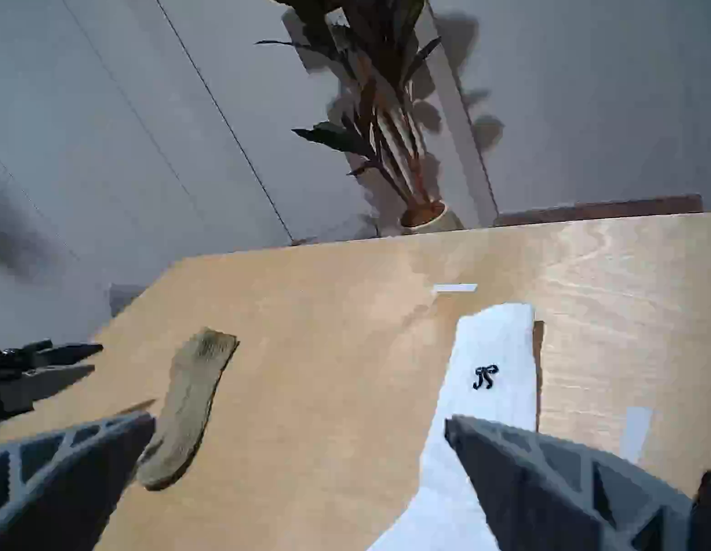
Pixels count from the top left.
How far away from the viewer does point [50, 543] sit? Around 0.06 m
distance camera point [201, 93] Around 2.31 m
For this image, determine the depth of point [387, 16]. Around 1.48 m
